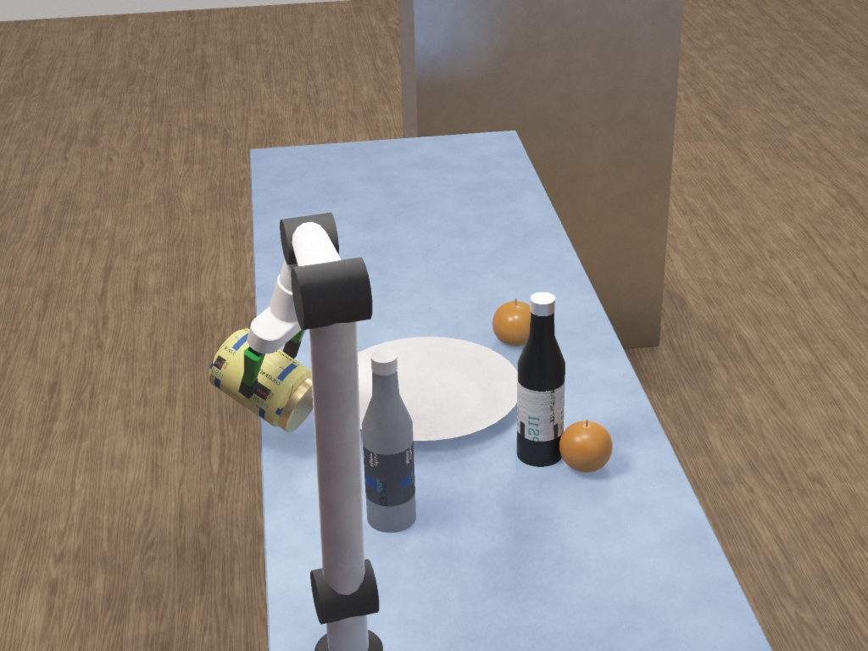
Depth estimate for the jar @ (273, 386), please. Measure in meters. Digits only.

1.72

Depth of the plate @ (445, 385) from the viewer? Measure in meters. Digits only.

1.92

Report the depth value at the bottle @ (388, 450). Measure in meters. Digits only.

1.58

